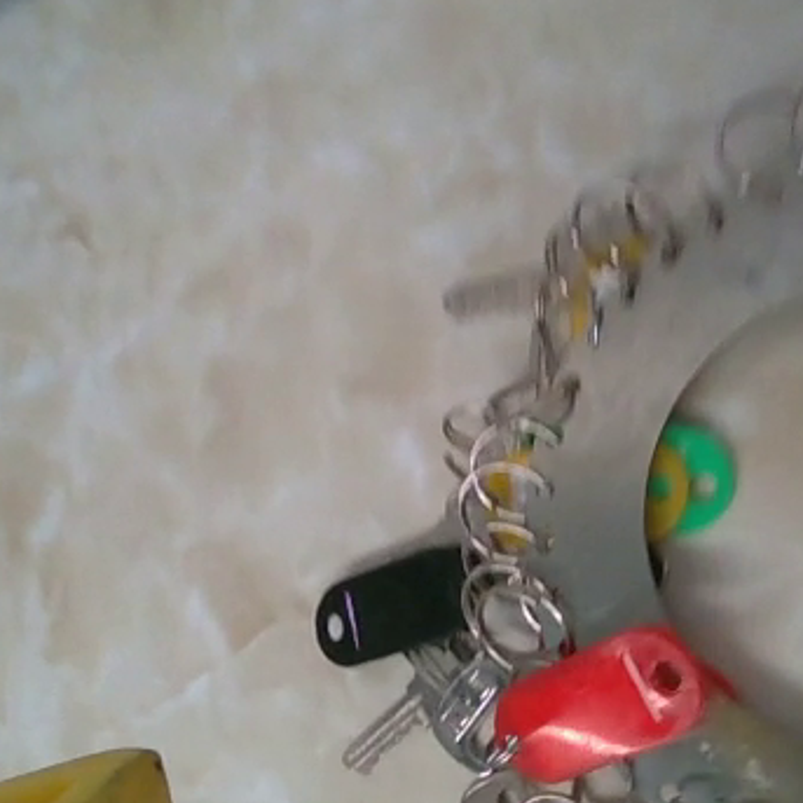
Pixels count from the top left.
Query: Which is at less depth: the black tag at column 392, row 612 or the red tag at column 595, row 703?
Result: the red tag
Query: how wide the black tag at column 392, row 612 is, in mm?
Result: 22 mm
